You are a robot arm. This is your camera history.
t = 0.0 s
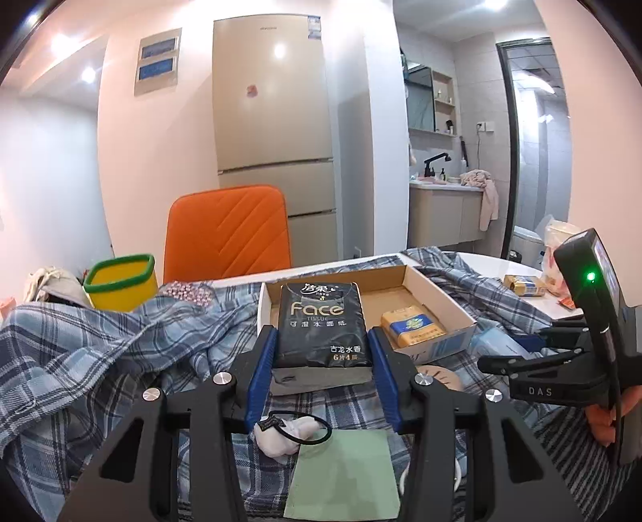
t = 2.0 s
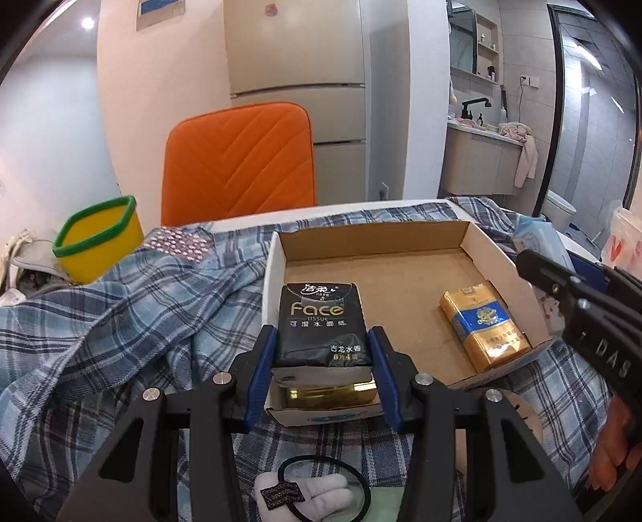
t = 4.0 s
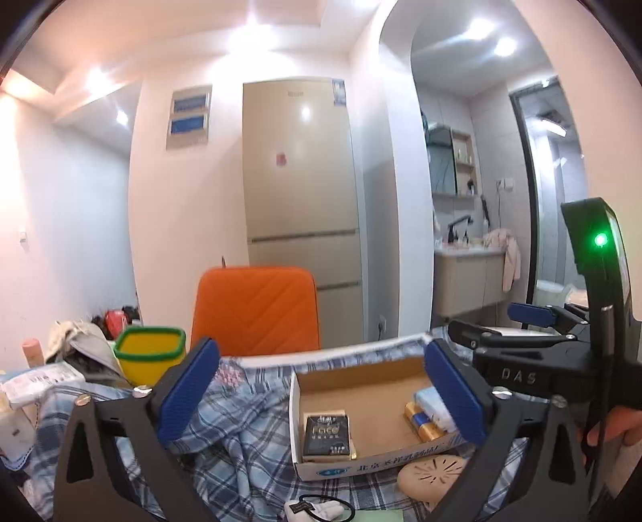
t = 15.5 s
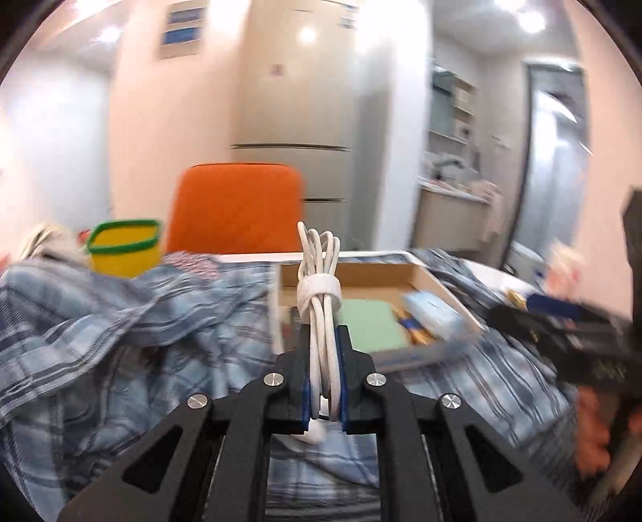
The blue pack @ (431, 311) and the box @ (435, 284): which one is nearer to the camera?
Pretty sure it's the blue pack.
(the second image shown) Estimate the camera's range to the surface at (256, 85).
689 mm from the camera.
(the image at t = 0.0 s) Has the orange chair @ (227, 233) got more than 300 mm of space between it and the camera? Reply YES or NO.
YES
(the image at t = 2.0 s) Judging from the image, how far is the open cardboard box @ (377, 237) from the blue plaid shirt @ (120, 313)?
approx 262 mm
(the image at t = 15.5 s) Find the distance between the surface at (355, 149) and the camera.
The depth is 1490 mm.
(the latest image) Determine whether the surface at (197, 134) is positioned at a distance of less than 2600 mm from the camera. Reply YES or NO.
YES
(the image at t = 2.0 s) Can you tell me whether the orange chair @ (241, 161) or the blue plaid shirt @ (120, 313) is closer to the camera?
It's the blue plaid shirt.
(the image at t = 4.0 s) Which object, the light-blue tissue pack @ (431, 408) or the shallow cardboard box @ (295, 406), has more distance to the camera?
The farther one is the shallow cardboard box.
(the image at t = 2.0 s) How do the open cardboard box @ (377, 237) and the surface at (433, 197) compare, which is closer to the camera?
That's the open cardboard box @ (377, 237).
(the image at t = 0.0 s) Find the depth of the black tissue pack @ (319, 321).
Around 124 mm.
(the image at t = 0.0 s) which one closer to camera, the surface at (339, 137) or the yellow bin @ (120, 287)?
The yellow bin @ (120, 287) is in front.
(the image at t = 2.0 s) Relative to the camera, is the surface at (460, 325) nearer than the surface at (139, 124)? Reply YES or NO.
YES
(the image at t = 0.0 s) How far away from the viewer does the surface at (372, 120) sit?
The depth is 1100 mm.
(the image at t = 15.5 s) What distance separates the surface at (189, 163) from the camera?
About 1267 mm.
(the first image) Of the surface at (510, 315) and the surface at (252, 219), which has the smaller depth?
The surface at (510, 315), by the look of it.
